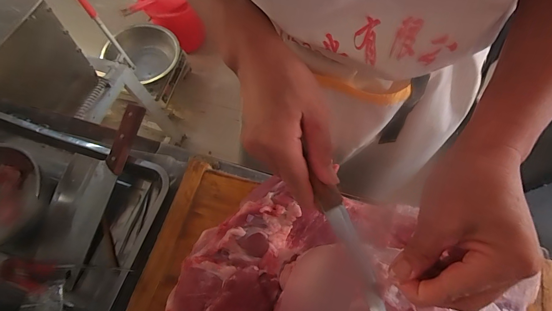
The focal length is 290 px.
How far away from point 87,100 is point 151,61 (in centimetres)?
71.1

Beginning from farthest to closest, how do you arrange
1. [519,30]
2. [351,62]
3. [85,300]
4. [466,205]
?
1. [85,300]
2. [351,62]
3. [519,30]
4. [466,205]

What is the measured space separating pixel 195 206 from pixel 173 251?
0.072 metres

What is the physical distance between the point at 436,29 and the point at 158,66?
1.596 m

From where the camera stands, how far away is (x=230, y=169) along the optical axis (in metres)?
0.533

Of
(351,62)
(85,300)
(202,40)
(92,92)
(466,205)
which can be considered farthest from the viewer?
(202,40)

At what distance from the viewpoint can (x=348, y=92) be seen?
1.232 feet

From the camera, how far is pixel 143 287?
1.344 ft

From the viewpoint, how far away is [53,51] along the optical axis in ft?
2.607

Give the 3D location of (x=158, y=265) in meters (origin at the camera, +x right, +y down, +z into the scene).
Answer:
(-0.171, 0.159, 0.425)

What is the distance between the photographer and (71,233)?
470 millimetres

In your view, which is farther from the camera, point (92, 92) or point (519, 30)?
point (92, 92)

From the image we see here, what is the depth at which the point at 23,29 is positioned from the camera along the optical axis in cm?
70.4

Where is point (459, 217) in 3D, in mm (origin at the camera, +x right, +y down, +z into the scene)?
(133, 45, 212)

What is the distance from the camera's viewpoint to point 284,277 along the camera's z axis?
35.2cm

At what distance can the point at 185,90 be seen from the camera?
175.0 cm

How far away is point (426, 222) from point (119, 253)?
449 mm

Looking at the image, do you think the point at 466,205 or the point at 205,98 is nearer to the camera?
the point at 466,205

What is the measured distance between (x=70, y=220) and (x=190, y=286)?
255mm

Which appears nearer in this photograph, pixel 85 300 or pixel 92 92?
pixel 85 300

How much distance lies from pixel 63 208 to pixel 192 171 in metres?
0.220

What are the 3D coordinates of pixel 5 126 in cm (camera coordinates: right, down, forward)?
(-51.8, -5.6, 56.3)

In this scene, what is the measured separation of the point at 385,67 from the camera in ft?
0.996
